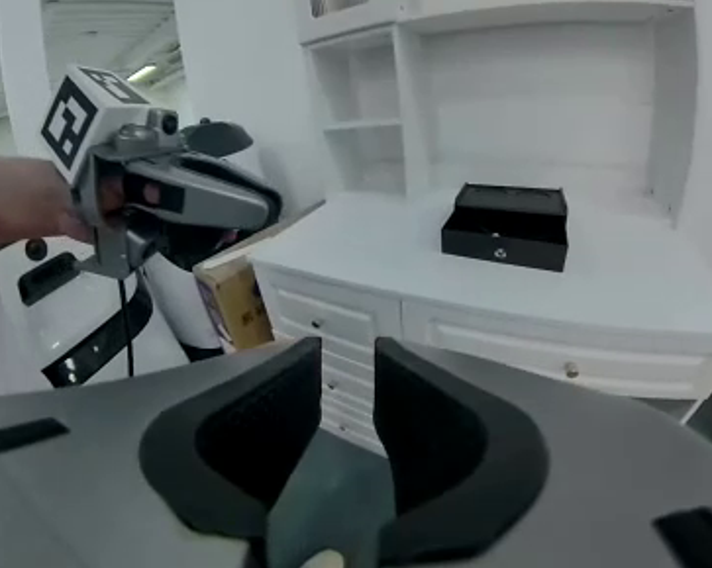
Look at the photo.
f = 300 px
point (414,104) compared to point (383,328), nearer	Point (383,328)
point (95,292) compared to point (197,55), nearer	Point (95,292)
point (479,159) compared to point (238,147), nearer	Point (479,159)
point (406,46) distance to camera	59.0 cm
Euclidean distance point (479,159) to point (383,328)	62.7 cm
point (406,46) / point (238,147) distance	70.9 cm
